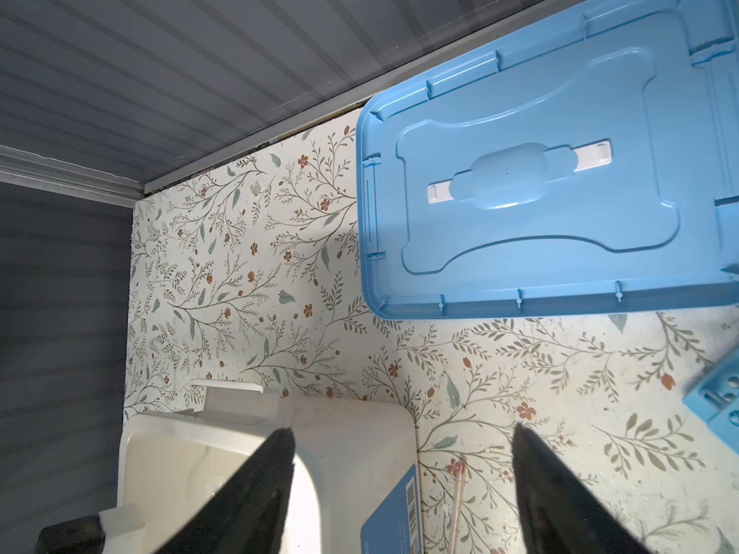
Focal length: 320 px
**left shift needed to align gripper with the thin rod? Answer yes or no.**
No

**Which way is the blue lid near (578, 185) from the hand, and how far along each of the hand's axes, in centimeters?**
15.4 right, 2.3 up, 20.8 forward

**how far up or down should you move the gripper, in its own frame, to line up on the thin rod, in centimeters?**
25.4 down

